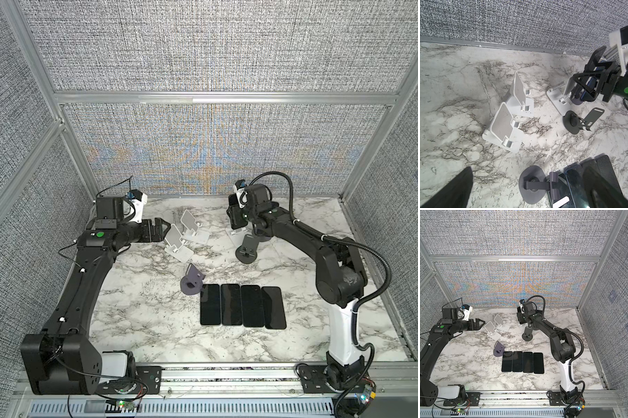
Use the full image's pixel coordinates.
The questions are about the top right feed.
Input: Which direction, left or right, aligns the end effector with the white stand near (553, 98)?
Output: Should be right.
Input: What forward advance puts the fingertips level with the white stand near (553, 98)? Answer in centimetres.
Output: I'd say 35.4 centimeters.
